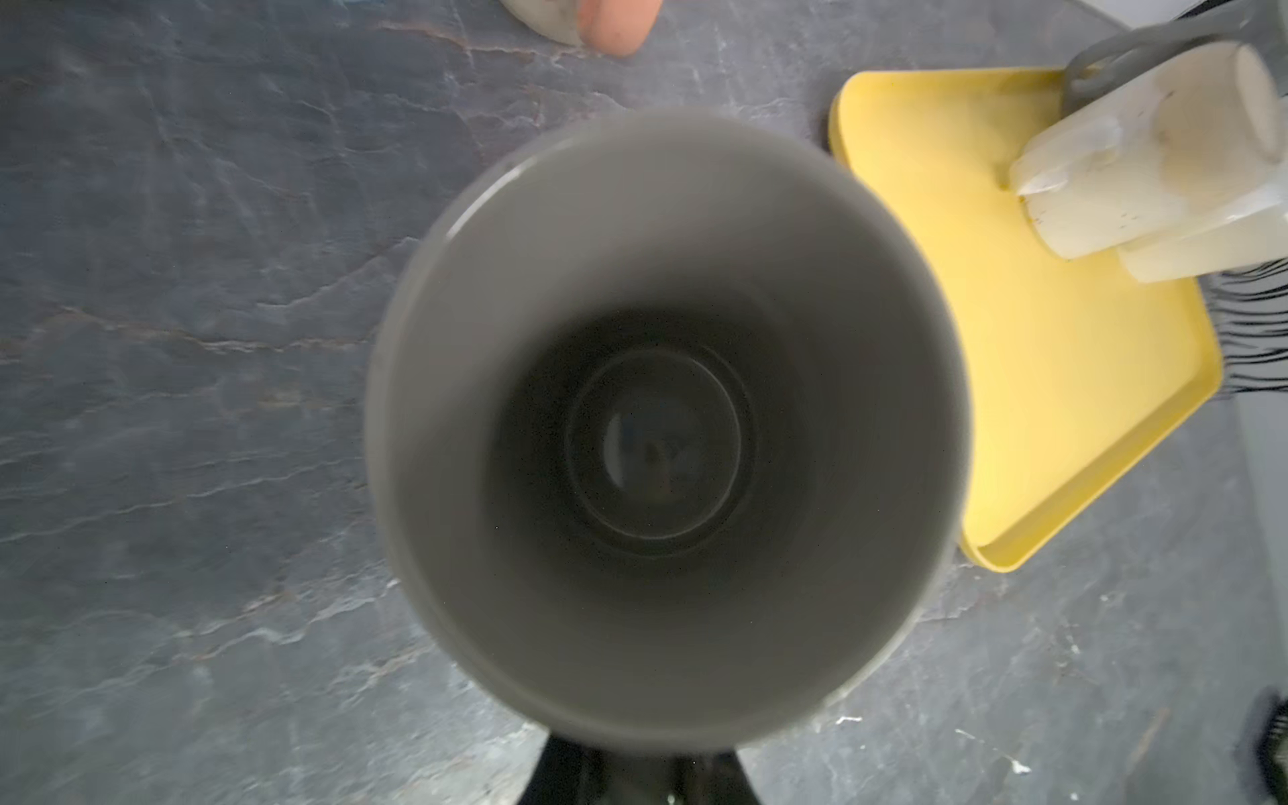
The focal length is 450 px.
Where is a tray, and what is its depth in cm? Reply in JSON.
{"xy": [1093, 353], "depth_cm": 33.1}
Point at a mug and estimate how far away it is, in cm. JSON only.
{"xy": [1160, 152], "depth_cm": 25.8}
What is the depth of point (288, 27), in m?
0.154
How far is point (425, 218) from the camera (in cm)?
16.4
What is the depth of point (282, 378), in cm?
14.2
